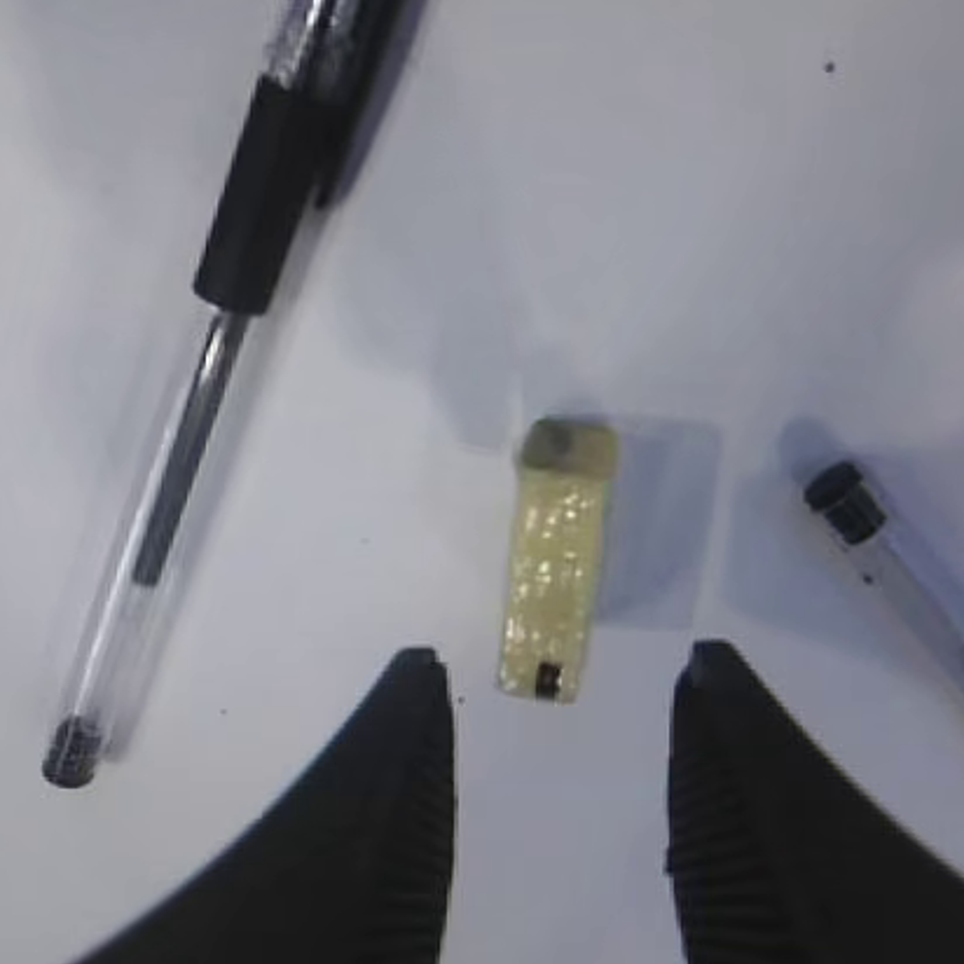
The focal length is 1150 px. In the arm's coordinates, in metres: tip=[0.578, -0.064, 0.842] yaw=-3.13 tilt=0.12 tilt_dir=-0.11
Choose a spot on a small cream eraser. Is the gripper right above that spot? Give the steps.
Small cream eraser: pixel (558, 555)
Where the gripper would land: (574, 557)
Gap right in the image ≈ -0.002 m
Gap up in the image ≈ 0.000 m
Image right, in the arm's axes = (cos(yaw), sin(yaw)) = (cos(-3.13), sin(-3.13)) = (-1.000, -0.012)
Image up, in the arm's axes = (-sin(yaw), cos(yaw)) = (0.012, -1.000)
Move = gap right × image right + gap up × image up = -0.002 × (-1.000, -0.012) + 0.000 × (0.012, -1.000) = (0.002, 0.000) m
Goal = tip + move = (0.578, -0.064) + (0.002, 0.000) = (0.580, -0.064) m
Distance to move = √(0.002² + 0.000²) = 0.002 m
Lined up (within 0.02 m)? 0.002 < 0.02, so yes
